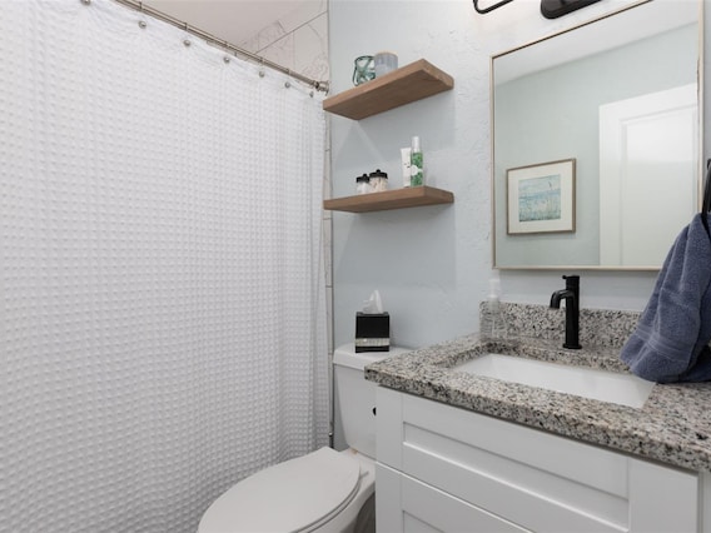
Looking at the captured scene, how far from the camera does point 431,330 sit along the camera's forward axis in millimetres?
1493

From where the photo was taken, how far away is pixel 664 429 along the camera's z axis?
1.93ft

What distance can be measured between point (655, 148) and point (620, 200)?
0.48 ft

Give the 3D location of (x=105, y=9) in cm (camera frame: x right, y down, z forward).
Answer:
(-72, -74, 114)

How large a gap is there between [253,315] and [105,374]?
50cm

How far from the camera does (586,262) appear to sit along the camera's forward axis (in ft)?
3.68

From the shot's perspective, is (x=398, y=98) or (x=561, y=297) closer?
(x=561, y=297)

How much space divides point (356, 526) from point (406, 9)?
1.84 metres

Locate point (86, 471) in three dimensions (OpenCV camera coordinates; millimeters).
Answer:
(-749, 571, 1107)

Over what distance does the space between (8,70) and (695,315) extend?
1.62 m

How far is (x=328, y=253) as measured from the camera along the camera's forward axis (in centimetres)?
185

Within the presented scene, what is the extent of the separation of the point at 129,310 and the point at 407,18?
4.70 ft

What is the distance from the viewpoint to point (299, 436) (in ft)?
5.43

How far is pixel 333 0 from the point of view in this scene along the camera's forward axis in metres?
1.79

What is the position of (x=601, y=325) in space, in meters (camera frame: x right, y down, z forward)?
(0.68, 0.16, 1.09)

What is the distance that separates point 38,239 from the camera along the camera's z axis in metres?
1.02

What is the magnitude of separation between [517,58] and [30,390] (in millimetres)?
1665

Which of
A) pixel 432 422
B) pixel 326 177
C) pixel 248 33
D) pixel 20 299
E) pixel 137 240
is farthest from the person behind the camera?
pixel 248 33

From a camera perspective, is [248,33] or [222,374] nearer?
[222,374]

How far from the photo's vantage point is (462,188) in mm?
1384

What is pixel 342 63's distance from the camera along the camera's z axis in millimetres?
1771

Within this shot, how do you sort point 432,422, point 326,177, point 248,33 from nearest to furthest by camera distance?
point 432,422, point 326,177, point 248,33
